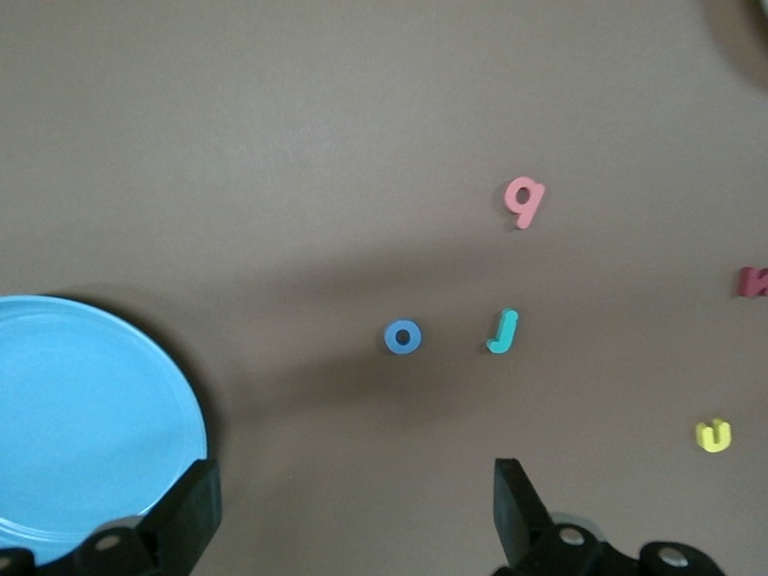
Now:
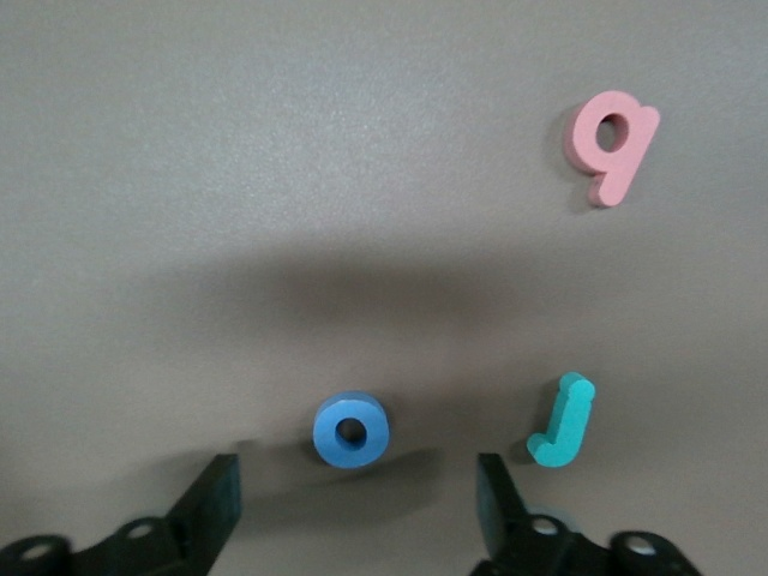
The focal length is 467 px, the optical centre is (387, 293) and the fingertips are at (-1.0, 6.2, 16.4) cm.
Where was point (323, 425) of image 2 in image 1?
[389, 334]
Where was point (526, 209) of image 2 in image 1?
[484, 229]
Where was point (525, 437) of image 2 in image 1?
[485, 340]
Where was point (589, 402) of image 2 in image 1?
[515, 321]
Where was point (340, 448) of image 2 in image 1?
[398, 344]
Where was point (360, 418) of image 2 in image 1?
[407, 329]
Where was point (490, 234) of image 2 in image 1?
[467, 242]
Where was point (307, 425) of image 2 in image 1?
[381, 334]
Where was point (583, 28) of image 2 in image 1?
[509, 147]
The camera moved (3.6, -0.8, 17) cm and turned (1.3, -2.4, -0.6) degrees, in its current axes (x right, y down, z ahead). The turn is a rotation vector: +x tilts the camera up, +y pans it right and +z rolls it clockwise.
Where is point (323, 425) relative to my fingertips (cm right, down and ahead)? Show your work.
In image 1: (389, 334)
Lens distortion: small
Corrected for the turn = (389, 334) rotated by (-1.3, 2.4, 0.6) degrees = (408, 345)
Disparity in x = 408 − 323 = 85 px
Pixels from centre = 408 − 387 = 21 px
Depth = (focal length × move right − pixels from centre × move ahead) / disparity = (467 × 3.6 − 21 × 17) / 85 = (1681.2 − 357) / 85 = 1324.2 / 85 = 15.6 cm
Right of the camera = (x − centre x) × depth / focal length = (323 − 387) × 15.6 / 467 = -2.1 cm
Down from the camera = (y − centre y) × depth / focal length = (425 − 293) × 15.6 / 467 = 4.4 cm
From the fingertips = (right, down, depth) − fingertips = (-2.1, 4.4, 15.6) − (-1.0, 6.2, 16.4) = (-1.1, -1.8, -0.8) cm
Between the fingers? no
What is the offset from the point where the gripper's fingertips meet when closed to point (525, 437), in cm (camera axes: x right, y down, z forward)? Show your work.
In image 1: (485, 340)
Lens distortion: small
Corrected for the turn = (485, 340) rotated by (-1.3, 2.4, 0.6) degrees = (505, 352)
Disparity in y = 352 − 437 = -85 px
Pixels from centre = 352 − 293 = 59 px
Depth = (focal length × move down − pixels from centre × move ahead) / disparity = (467 × (-0.8) − 59 × 17) / (-85) = (-373.6 − 1003) / (-85) = -1376.6 / (-85) = 16.2 cm
Right of the camera = (x − centre x) × depth / focal length = (525 − 387) × 16.2 / 467 = 4.8 cm
Down from the camera = (y − centre y) × depth / focal length = (437 − 293) × 16.2 / 467 = 5.0 cm
From the fingertips = (right, down, depth) − fingertips = (4.8, 5.0, 16.2) − (-1.0, 6.2, 16.4) = (5.8, -1.2, -0.2) cm
Between the fingers? no
